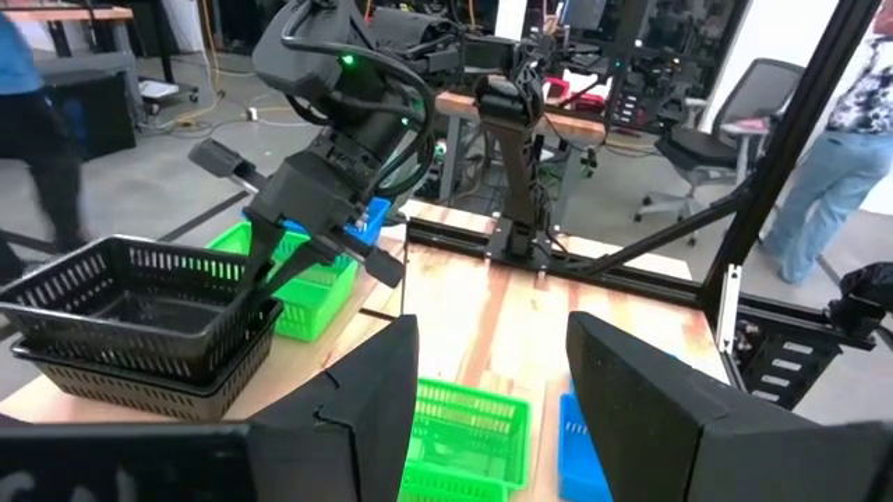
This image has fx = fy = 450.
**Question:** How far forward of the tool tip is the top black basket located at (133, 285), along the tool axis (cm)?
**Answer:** 27.8cm.

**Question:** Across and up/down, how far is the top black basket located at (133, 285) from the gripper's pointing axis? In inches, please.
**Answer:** Left by 11.9in and down by 4.3in.

